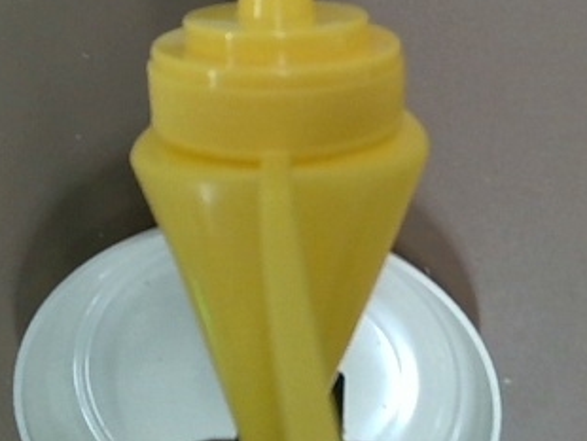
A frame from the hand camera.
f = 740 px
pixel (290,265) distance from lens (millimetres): 141
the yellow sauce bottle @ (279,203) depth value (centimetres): 14.5
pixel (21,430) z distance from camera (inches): 12.6
